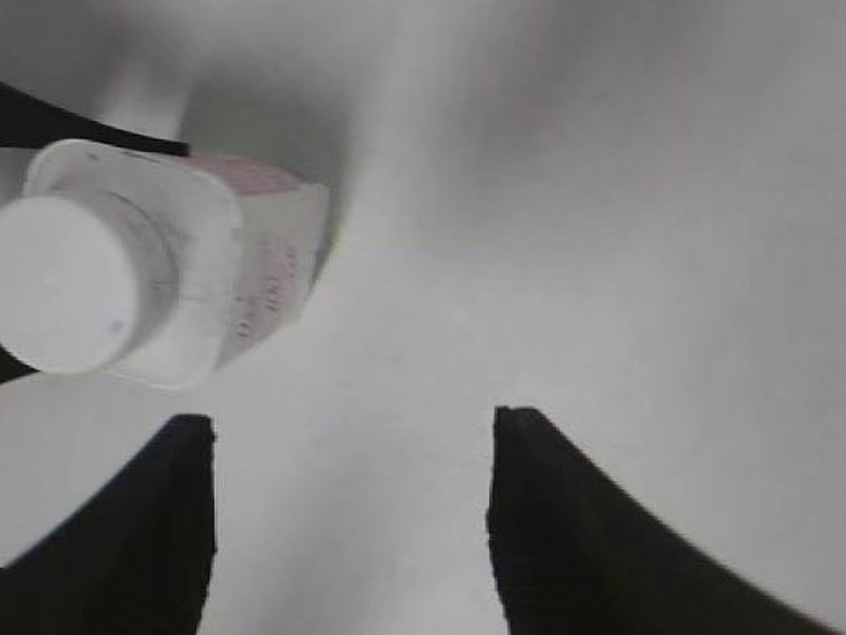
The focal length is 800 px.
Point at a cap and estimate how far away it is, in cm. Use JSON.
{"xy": [59, 279], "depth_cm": 17.0}
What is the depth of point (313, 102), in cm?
27.5
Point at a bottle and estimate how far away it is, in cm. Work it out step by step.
Pixel: (234, 275)
Opposite edges: (131, 379), (160, 155)
Size in the image = √((160 − 131)² + (379 − 155)²) = 226 px
Real size ≈ 5.5 cm
Depth = focal length × real size / size in the image = 800 × 5.5 / 226 = 19.5 cm
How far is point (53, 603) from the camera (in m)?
0.07
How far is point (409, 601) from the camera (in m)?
0.31
